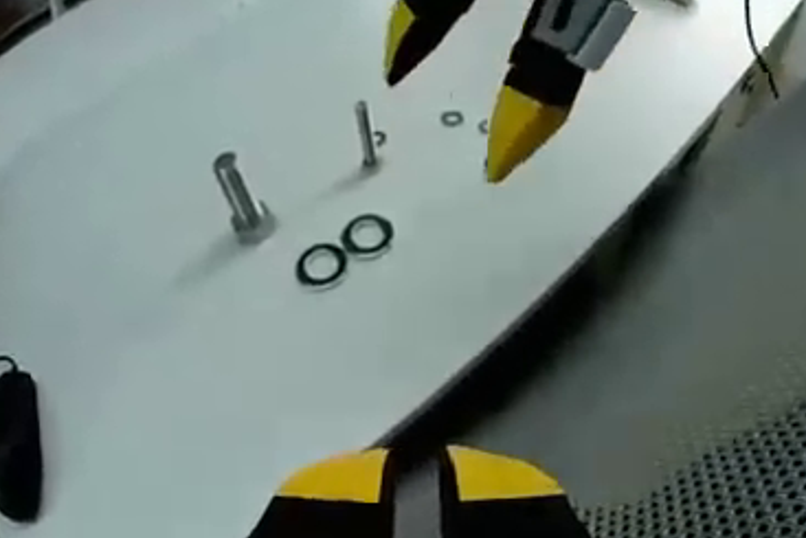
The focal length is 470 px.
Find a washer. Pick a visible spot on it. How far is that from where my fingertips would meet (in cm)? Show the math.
Where the fingertips would meet: pixel (400, 425), depth ~ 12.4 cm
Washer: pixel (378, 222), depth ~ 32.5 cm
Forward = object depth - fingertip depth = 32.5 - 12.4 = 20.1 cm
Right of the fingertips ~ -1.9 cm
Down from the fingertips ~ -6.6 cm
Straight-line distance = sqrt(forward**2 + right**2 + down**2) = sqrt(20.1**2 + (-1.9)**2 + (-6.6)**2) = 21.2 cm
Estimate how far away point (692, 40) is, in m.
0.487
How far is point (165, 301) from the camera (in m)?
0.295
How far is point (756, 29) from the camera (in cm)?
53.1
